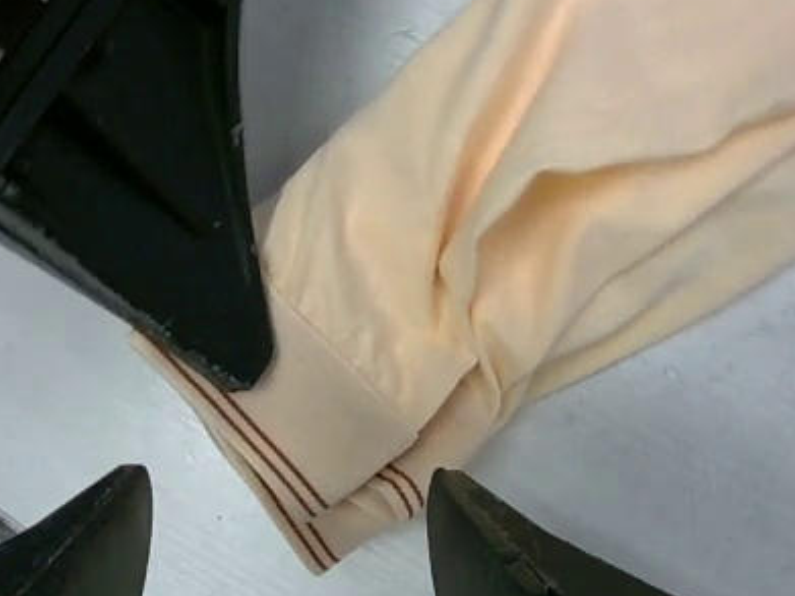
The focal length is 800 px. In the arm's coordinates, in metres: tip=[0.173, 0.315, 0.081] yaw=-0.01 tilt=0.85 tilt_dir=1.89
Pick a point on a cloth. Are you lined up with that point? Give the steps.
Cloth: pixel (692, 88)
Where the gripper would land if lowered vertically: (348, 432)
Offset right in the picture ≈ 0.077 m
Offset up in the picture ≈ 0.083 m
Picture right, in the arm's axes = (cos(yaw), sin(yaw)) = (cos(-0.01), sin(-0.01)) = (1.000, -0.010)
Picture up, in the arm's axes = (-sin(yaw), cos(yaw)) = (0.010, 1.000)
Move = offset right · picture right + offset up · picture up = 0.077 · (1.000, -0.010) + 0.083 · (0.010, 1.000) = (0.078, 0.082) m
Target = tip + move = (0.173, 0.315) + (0.078, 0.082) = (0.251, 0.397) m
Length of the move = √(0.078² + 0.082²) = 0.113 m
Lined up (within 0.02 m)? 0.113 ≥ 0.02, so no
